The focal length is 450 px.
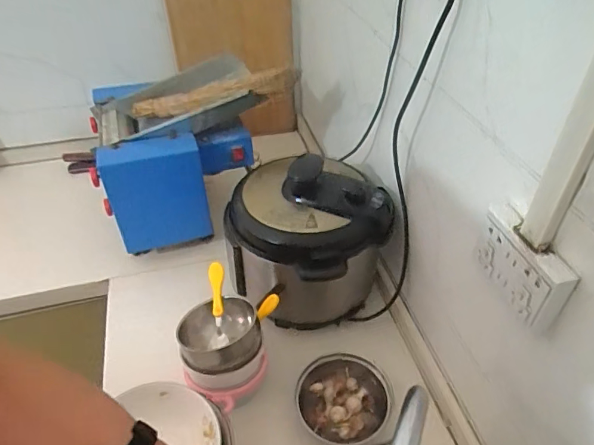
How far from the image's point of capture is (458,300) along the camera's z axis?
2.376 ft

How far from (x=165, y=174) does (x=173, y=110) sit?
164mm

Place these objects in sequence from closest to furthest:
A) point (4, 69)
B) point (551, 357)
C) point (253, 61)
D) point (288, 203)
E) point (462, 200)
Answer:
1. point (551, 357)
2. point (462, 200)
3. point (288, 203)
4. point (4, 69)
5. point (253, 61)

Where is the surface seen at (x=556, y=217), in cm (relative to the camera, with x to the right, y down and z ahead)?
(24.8, -0.5, 43.0)

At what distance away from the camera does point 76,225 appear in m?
1.267

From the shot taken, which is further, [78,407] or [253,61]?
[253,61]

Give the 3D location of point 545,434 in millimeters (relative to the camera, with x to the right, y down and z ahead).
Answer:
(289, 247, 512)

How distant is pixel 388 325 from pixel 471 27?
501 millimetres

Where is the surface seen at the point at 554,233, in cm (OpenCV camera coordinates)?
(25.1, 1.1, 43.7)

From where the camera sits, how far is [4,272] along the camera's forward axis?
46.59 inches

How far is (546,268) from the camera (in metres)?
0.424

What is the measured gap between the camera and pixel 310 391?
2.427 ft

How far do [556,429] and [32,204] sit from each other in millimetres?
1307

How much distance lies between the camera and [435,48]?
0.594 m

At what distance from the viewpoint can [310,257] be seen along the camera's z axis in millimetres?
725

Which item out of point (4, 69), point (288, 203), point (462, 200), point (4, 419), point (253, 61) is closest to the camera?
point (4, 419)

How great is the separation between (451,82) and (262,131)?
0.996 meters

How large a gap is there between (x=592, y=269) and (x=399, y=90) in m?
0.473

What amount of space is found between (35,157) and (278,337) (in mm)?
904

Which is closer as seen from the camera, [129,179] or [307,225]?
[307,225]

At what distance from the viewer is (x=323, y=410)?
0.717 meters

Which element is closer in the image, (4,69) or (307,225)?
(307,225)

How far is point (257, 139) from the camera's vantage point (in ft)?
4.804
